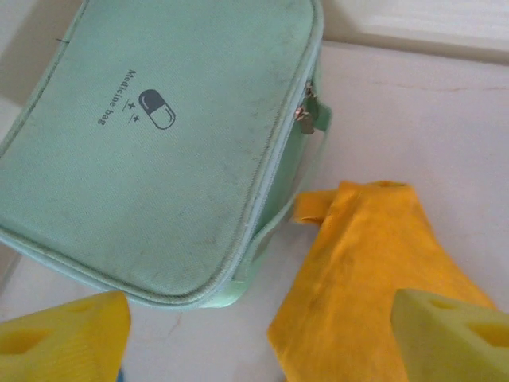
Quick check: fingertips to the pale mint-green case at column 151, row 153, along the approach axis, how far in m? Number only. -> 0.14
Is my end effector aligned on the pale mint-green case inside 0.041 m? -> nope
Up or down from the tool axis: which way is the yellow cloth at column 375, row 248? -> down
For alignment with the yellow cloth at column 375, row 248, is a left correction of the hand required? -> nope
